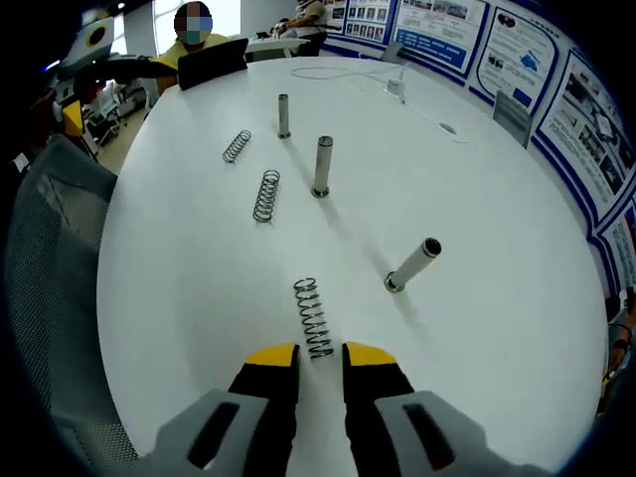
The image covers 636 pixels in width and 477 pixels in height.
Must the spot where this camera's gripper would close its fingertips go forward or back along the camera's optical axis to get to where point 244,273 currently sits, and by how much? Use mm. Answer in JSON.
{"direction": "forward", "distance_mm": 20}

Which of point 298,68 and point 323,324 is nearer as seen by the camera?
point 323,324

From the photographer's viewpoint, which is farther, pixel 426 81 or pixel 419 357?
pixel 426 81

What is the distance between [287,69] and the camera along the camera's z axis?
17.85 inches

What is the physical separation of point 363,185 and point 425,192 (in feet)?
0.243

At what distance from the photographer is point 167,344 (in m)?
0.110

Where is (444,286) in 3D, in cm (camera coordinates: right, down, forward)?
(10.4, 3.4, 15.2)

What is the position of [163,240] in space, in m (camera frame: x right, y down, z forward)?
(-0.145, -0.005, 0.152)

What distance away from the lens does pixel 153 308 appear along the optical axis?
0.121 meters

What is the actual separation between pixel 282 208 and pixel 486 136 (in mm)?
564

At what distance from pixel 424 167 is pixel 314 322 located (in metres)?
0.227

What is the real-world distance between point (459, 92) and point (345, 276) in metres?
2.457

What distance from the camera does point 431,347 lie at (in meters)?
0.127

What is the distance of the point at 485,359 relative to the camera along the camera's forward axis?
11.9 centimetres

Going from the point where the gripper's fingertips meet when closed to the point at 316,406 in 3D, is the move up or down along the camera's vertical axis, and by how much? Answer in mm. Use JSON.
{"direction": "down", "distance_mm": 40}

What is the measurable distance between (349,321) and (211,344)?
9.7 cm

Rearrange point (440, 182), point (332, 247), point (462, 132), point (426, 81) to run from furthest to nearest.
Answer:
point (426, 81), point (462, 132), point (440, 182), point (332, 247)

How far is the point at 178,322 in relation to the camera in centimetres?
12.1

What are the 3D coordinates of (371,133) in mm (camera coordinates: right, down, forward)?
(69, -158, 258)

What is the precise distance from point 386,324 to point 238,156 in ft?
0.739

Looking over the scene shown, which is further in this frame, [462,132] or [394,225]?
[462,132]

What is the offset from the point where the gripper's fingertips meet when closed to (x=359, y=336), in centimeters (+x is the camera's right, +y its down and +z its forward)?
(2.1, -0.1, 0.5)

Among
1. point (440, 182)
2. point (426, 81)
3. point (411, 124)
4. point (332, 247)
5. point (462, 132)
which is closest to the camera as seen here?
point (332, 247)

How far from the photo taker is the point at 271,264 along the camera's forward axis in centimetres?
15.1

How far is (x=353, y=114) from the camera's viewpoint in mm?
287

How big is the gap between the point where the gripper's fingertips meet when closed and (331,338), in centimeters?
0.4

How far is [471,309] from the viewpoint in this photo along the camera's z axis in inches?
5.61
